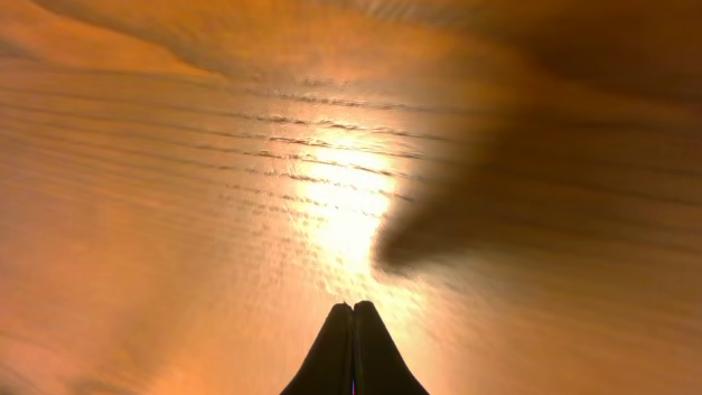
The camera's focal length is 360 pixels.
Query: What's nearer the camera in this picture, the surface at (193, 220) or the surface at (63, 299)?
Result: The surface at (193, 220)
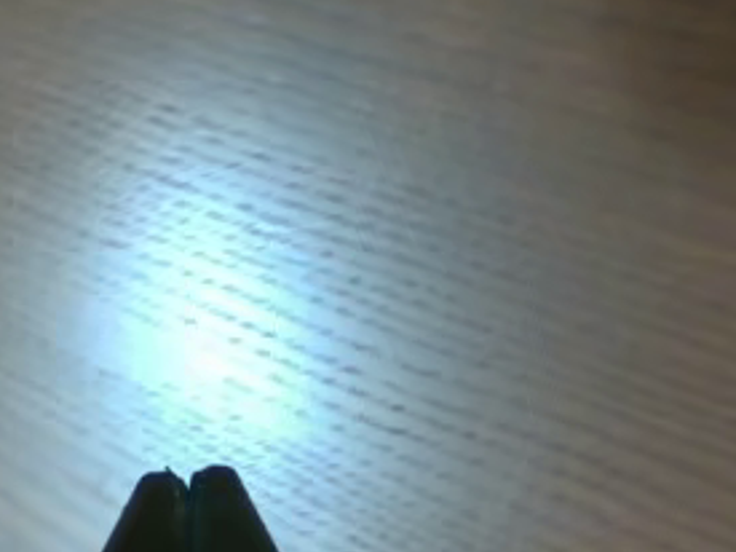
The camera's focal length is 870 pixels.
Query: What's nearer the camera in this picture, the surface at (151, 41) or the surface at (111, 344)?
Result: The surface at (151, 41)
